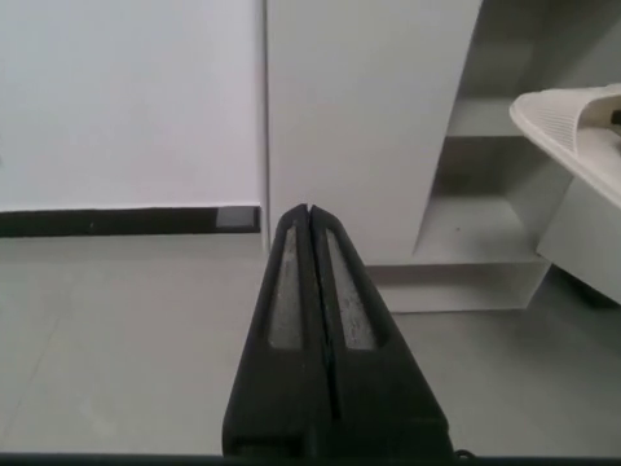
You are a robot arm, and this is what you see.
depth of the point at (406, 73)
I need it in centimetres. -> About 47.7 centimetres
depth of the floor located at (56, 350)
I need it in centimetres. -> About 64.7 centimetres
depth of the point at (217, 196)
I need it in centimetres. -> About 82.6 centimetres
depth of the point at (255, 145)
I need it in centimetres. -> About 76.8 centimetres
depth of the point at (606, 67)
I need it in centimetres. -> About 56.5 centimetres
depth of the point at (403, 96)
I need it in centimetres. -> About 49.3 centimetres
